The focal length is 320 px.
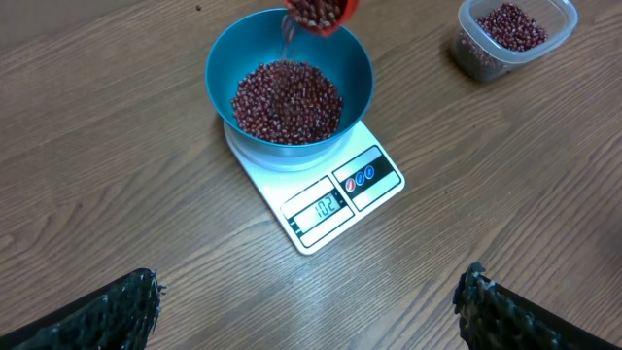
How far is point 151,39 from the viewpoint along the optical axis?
434mm

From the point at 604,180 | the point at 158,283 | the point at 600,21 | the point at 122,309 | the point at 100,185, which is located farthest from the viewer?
the point at 600,21

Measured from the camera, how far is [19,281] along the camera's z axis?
0.312 m

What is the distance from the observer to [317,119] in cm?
35.0

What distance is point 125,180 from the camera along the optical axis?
35.9 centimetres

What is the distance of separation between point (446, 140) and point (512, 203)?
11.3 centimetres

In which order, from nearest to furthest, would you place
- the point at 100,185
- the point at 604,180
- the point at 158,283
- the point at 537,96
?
the point at 158,283 → the point at 100,185 → the point at 604,180 → the point at 537,96

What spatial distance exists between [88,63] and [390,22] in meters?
0.431

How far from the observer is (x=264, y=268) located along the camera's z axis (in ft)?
1.110

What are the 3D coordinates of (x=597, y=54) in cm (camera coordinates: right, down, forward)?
(46.1, -19.6, 50.6)

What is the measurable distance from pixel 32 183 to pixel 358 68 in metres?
0.382

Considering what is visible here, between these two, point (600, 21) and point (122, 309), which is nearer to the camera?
point (122, 309)

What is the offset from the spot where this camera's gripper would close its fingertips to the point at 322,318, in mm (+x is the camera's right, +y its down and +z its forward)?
(11, 114, 231)

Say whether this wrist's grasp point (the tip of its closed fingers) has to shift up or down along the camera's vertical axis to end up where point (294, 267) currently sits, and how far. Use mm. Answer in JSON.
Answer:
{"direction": "down", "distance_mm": 65}

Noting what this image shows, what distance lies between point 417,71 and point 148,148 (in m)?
0.378

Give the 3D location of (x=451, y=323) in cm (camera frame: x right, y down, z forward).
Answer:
(15.0, 15.8, 33.8)

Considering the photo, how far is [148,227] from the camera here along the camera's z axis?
34.2 cm

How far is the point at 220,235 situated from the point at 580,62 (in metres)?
0.601

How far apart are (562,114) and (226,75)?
1.548 feet

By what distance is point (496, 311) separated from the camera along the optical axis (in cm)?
8.0

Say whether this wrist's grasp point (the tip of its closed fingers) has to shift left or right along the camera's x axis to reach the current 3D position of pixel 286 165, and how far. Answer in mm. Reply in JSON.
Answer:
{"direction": "left", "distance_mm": 27}

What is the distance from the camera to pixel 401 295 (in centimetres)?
34.3

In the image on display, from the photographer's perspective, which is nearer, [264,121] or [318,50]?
[264,121]

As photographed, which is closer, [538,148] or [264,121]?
[264,121]

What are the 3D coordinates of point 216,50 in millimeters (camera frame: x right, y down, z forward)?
(-96, -126, 314)

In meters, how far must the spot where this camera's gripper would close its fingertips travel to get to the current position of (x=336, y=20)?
0.209

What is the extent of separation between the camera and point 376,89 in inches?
17.27
